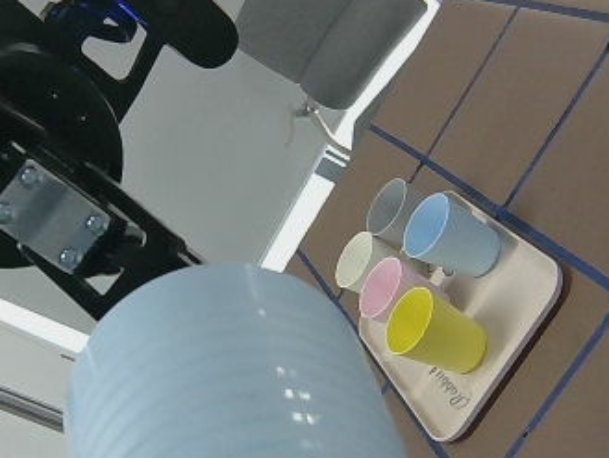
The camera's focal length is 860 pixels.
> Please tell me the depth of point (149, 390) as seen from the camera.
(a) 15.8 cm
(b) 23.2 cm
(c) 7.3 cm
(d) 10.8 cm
a
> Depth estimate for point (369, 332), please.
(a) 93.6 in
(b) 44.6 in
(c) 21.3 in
b
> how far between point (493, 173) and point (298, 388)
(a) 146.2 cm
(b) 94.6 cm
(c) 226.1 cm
b
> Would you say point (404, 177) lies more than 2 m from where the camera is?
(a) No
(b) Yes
a
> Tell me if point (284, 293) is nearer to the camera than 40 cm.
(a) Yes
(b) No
a
